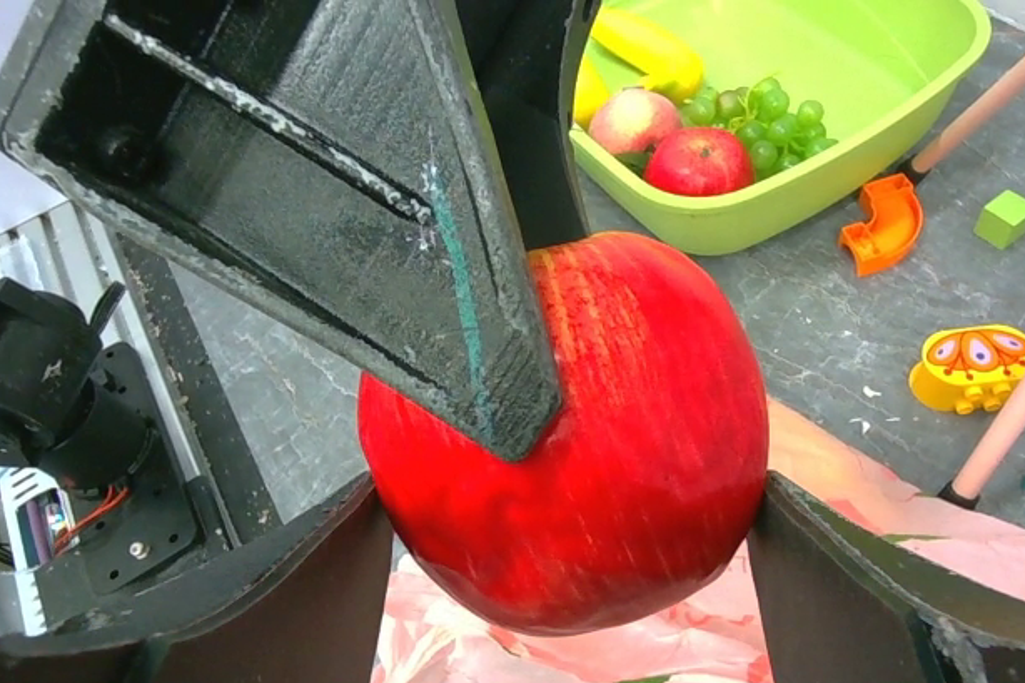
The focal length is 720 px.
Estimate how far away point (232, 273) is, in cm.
10.0
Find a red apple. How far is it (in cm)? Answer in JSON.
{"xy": [570, 538], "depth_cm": 11.1}
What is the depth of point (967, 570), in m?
0.266
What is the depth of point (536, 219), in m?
0.134
